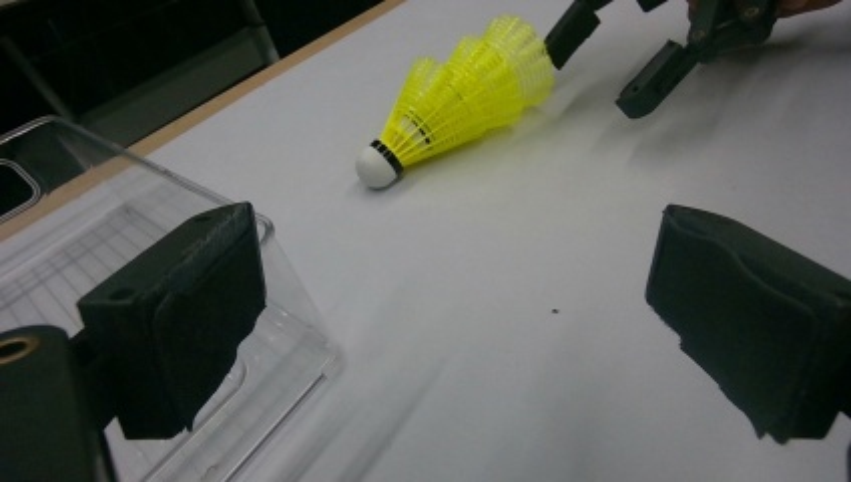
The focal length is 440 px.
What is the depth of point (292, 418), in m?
0.18
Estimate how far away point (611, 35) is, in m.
0.38
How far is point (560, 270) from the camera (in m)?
0.20
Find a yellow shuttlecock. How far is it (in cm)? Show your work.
Pixel: (464, 95)
Edges: (379, 136), (544, 49)
Apparent span = √((544 - 379)² + (136 - 49)²) = 187 px
Physical span ≈ 12.0 cm
Depth = focal length × physical span / apparent span = 440 × 12.0 / 187 = 28.2 cm
